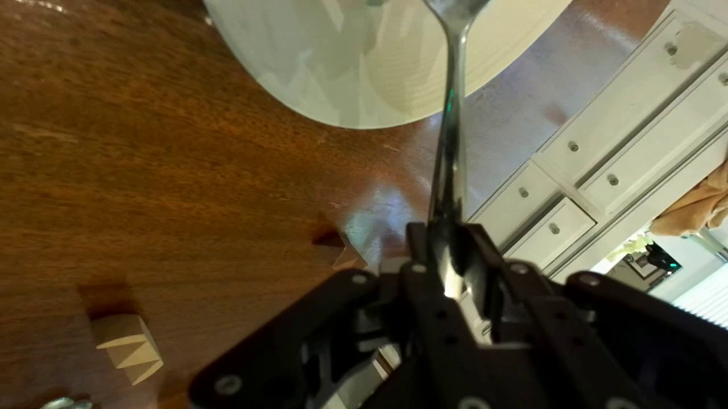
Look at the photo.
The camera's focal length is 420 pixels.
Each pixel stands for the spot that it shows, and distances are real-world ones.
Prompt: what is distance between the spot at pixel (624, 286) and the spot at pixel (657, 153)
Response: 1.566 m.

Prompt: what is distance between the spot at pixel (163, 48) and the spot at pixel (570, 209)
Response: 1.611 m.

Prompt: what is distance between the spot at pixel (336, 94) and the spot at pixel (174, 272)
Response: 0.157 m.

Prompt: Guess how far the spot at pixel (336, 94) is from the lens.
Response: 0.182 m.

